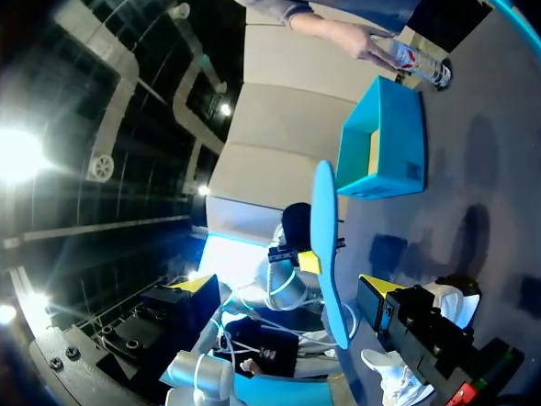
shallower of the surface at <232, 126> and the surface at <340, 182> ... surface at <340, 182>
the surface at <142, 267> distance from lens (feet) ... 14
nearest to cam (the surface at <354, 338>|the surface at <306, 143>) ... surface at <354, 338>
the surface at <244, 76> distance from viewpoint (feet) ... 7
